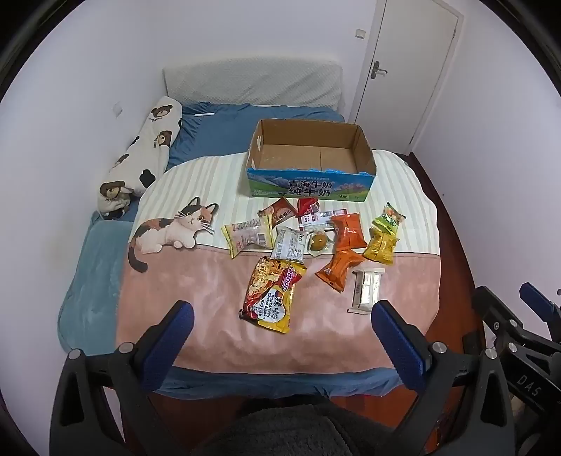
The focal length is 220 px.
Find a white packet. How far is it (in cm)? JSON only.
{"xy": [289, 244], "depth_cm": 44.9}
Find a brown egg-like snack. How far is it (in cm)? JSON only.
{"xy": [318, 242], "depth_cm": 44.7}
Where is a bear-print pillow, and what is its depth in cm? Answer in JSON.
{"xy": [144, 154], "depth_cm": 93.7}
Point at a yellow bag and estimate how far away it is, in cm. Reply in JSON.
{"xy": [380, 247], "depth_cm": 43.3}
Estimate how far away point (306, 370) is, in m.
0.361
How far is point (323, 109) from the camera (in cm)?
150.6
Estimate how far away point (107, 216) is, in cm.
76.5
